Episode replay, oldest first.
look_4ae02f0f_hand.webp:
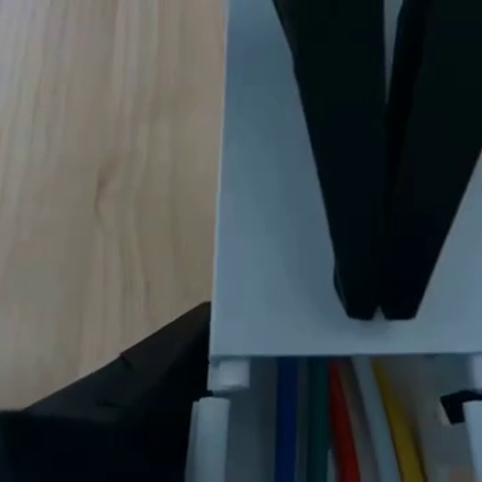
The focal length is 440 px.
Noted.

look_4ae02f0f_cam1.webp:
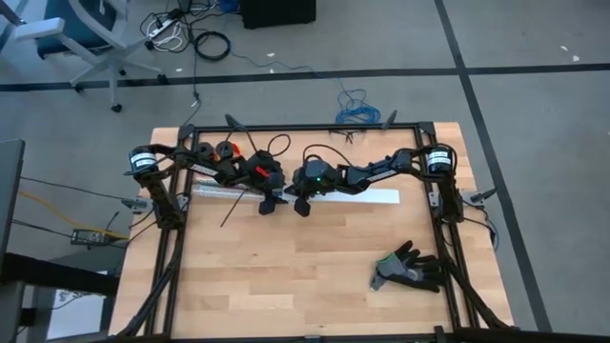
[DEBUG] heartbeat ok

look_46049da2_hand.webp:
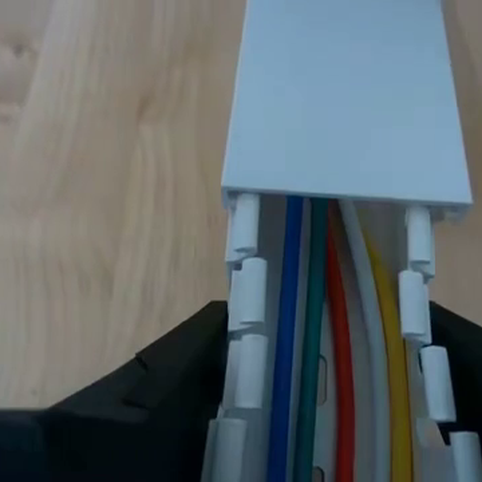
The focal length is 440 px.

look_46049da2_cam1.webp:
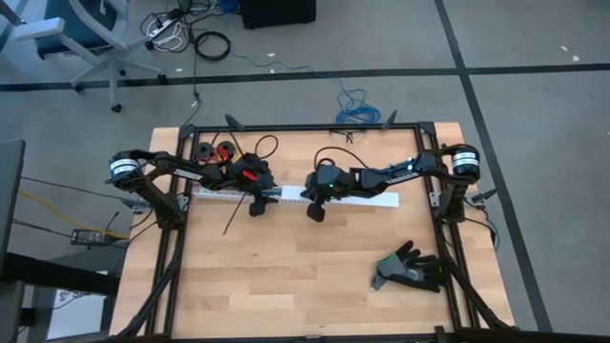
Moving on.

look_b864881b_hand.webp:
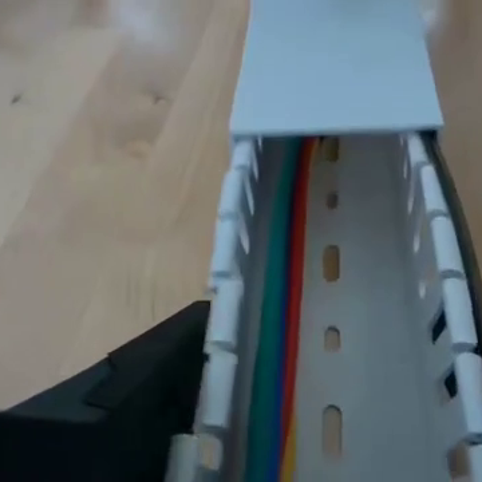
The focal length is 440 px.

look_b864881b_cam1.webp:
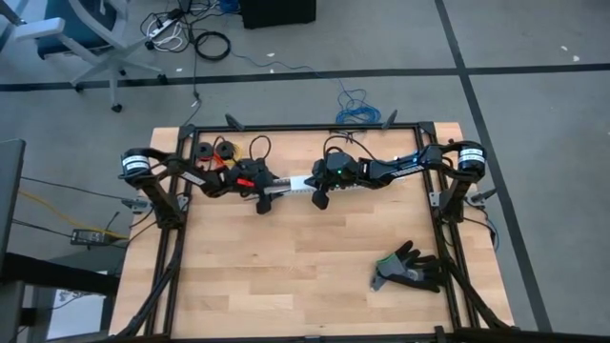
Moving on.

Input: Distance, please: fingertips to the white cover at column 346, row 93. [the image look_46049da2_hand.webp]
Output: 5.4 cm.
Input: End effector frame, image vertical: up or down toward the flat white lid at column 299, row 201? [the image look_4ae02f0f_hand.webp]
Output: Up.
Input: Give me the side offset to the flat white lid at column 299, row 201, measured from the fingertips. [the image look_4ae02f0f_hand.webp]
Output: Left 0.8 cm.
